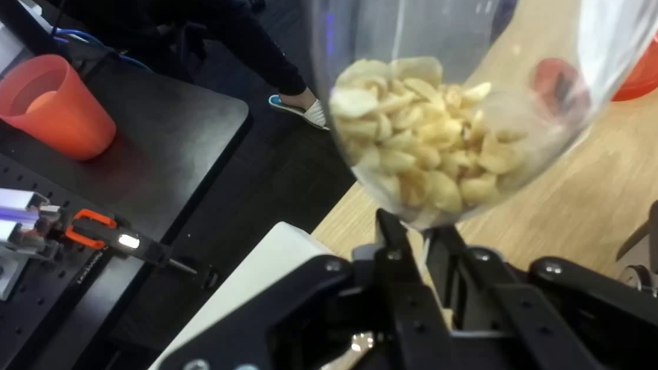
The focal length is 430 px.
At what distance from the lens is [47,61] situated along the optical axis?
40.5cm

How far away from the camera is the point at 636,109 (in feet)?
1.246

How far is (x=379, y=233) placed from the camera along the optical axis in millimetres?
157

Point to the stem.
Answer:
(427, 250)

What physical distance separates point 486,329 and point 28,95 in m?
0.457

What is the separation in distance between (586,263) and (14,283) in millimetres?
463

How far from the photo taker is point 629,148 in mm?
363

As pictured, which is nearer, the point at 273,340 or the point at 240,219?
the point at 273,340

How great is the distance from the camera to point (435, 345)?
0.267 feet

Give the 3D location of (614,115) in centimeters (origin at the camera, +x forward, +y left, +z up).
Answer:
(38.3, -25.9, 6.3)

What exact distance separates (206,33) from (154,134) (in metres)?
1.249

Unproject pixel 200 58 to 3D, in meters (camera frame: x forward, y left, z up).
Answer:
(1.639, 0.485, 0.478)

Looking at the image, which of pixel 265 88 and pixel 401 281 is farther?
pixel 265 88

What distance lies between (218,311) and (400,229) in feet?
0.620

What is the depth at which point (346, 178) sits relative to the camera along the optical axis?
1321 millimetres

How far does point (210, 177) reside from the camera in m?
0.403

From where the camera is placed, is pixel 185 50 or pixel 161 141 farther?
pixel 185 50

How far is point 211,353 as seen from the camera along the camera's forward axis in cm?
8.7
